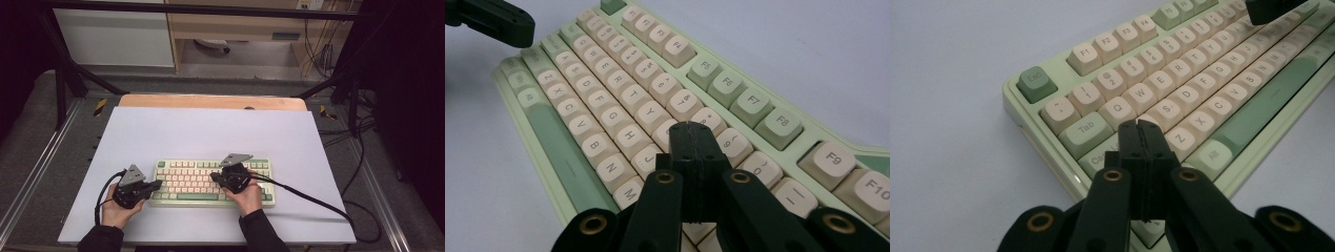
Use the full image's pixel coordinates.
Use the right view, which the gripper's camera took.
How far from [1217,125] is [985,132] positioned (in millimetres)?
155

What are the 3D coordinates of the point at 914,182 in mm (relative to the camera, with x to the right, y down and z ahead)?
(-121, 34, 138)

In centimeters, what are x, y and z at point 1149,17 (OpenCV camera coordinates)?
(3.1, -9.2, 19.3)

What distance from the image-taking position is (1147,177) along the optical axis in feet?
0.25

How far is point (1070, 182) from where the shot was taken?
12.0cm

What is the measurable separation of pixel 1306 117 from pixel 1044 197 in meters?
0.21

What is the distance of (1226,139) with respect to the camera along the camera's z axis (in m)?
0.13

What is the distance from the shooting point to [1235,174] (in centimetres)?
12.6

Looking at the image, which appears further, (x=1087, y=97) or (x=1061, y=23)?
(x=1061, y=23)

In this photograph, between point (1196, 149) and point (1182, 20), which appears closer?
point (1196, 149)

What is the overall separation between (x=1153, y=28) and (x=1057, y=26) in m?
0.11

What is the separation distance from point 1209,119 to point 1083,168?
0.08m

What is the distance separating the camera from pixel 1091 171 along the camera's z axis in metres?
0.12

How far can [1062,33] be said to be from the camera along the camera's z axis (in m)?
0.23

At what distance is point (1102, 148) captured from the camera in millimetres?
123

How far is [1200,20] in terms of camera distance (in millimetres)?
186

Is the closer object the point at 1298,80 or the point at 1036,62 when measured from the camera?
the point at 1298,80
